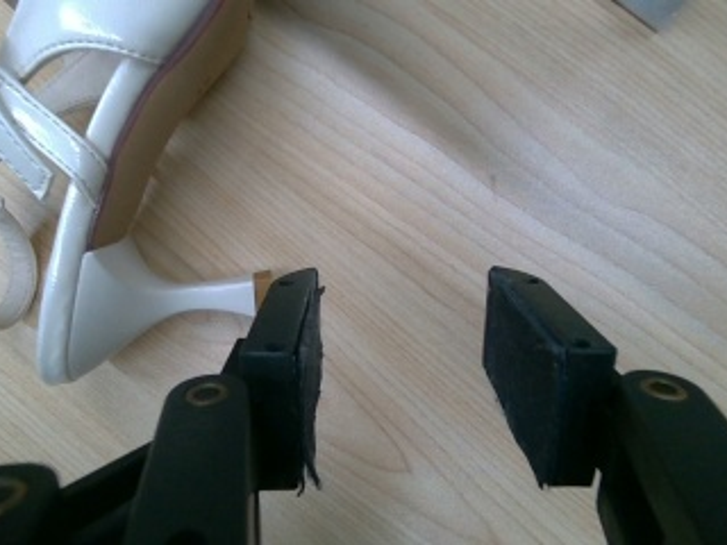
Question: What is the true 3D distance from the spot at (625, 103) to the spot at (251, 291)?
Answer: 154 millimeters.

Question: camera to the spot at (675, 205) distance pls
Answer: 181 millimeters.

Question: Estimate the camera's range to the spot at (253, 214).
Answer: 183 millimeters.

Question: Work out whether the spot at (173, 53) or the spot at (251, 291) is the more distant one.
Answer: The spot at (251, 291).

Question: How far does the spot at (625, 103) lie from the point of view of this shot?
Answer: 184 millimeters.

Question: From where this photo was taken, how far away is the spot at (471, 30)?
Answer: 187 millimeters.

Question: Quick one: depth of the spot at (569, 262)?
Answer: 180 millimeters.

